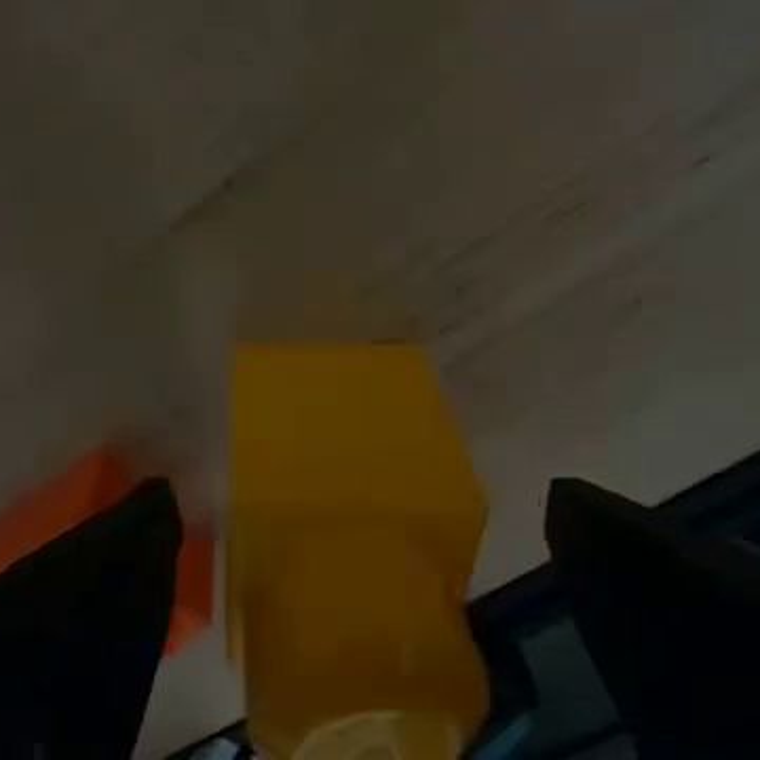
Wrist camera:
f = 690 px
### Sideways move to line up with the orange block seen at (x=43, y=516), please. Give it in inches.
Maybe 2.2 in left.

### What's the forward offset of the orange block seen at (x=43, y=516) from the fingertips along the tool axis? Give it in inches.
0.2 in from the fingertips.

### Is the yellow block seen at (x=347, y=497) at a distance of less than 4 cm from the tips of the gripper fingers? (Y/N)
Y

